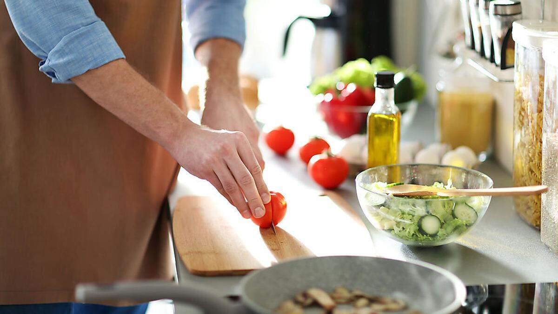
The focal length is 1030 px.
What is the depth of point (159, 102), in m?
1.575
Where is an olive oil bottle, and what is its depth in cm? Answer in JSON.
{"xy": [383, 123], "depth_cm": 177.0}
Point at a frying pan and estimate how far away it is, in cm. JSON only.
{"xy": [301, 278], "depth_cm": 130.9}
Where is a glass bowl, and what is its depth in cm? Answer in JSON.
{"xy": [422, 210], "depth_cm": 149.0}
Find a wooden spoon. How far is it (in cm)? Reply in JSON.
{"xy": [463, 192], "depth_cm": 149.4}
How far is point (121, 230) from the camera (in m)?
1.798
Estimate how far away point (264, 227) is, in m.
1.626
